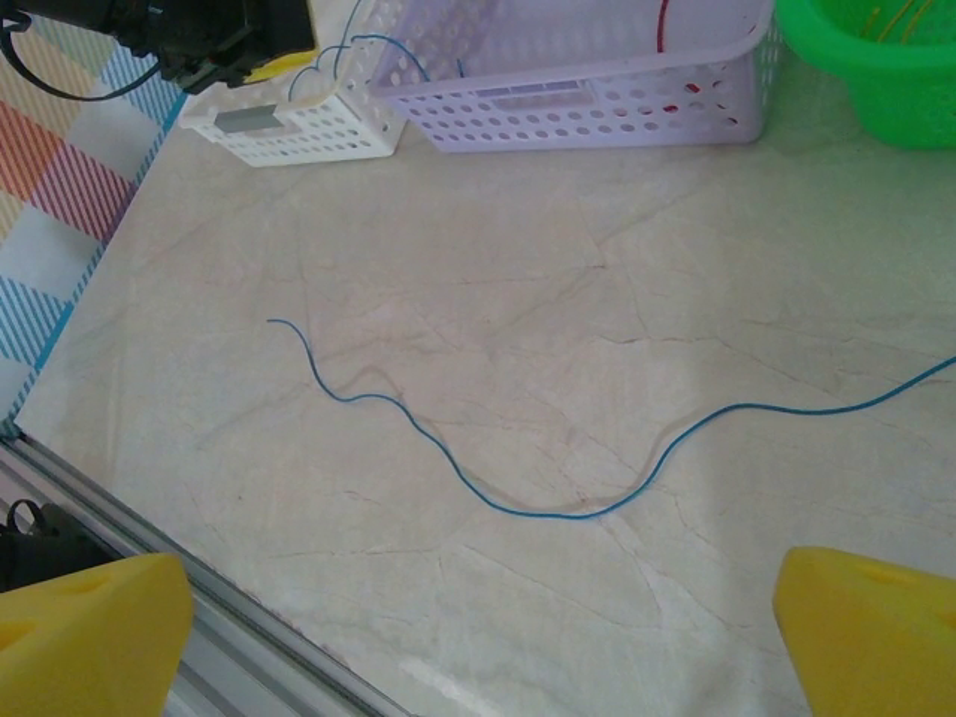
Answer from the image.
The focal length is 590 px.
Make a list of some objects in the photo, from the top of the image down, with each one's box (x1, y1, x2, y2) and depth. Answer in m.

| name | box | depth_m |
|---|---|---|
| green plastic basket | [777, 0, 956, 148] | 0.217 |
| white plastic basket | [372, 0, 781, 152] | 0.477 |
| white plastic basket | [179, 1, 406, 167] | 0.439 |
| colorful checkered cloth | [0, 18, 184, 430] | 0.704 |

